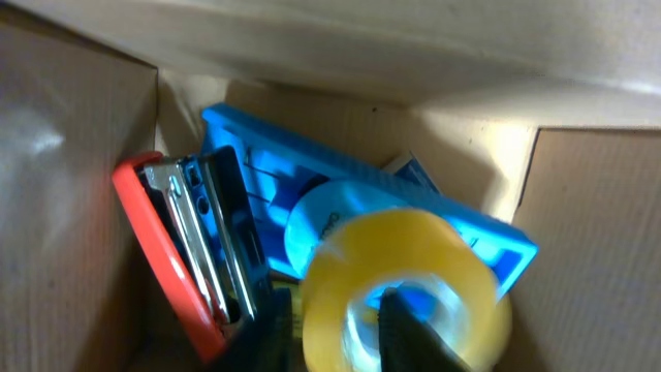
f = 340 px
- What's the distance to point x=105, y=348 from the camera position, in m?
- Its depth is about 0.125m.
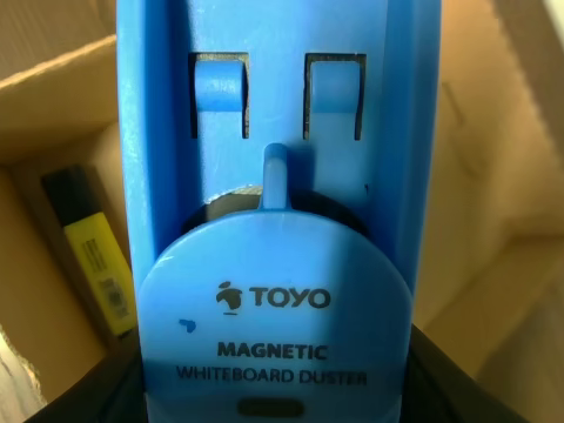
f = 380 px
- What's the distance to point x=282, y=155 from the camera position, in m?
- Its depth is about 0.071m.
